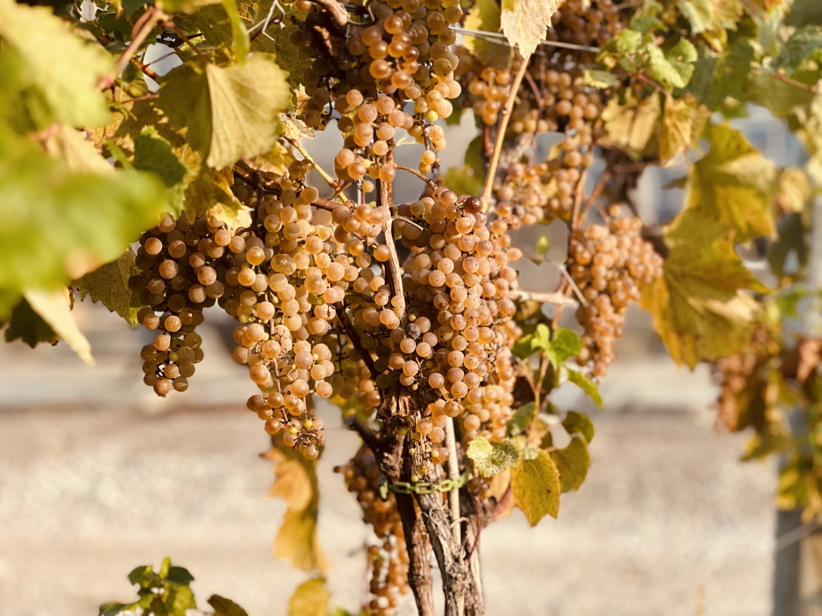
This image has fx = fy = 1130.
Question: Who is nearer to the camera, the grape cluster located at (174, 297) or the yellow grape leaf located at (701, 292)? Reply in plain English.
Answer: Between the grape cluster located at (174, 297) and the yellow grape leaf located at (701, 292), the lens is nearest to the grape cluster.

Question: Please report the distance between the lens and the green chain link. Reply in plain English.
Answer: The distance from the camera to the green chain link comes out to 75.2 centimeters.

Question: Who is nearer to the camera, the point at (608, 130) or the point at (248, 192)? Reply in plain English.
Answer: Between the point at (248, 192) and the point at (608, 130), the nearer to the camera turns out to be the point at (248, 192).

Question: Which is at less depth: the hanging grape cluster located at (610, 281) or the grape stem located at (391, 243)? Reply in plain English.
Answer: Depth-wise, of the hanging grape cluster located at (610, 281) and the grape stem located at (391, 243), the nearer is the grape stem.

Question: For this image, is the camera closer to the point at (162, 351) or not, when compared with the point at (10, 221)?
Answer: No

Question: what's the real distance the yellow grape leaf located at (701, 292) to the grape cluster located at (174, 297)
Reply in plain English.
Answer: Between the yellow grape leaf located at (701, 292) and the grape cluster located at (174, 297), the distance is 51.6 centimeters.

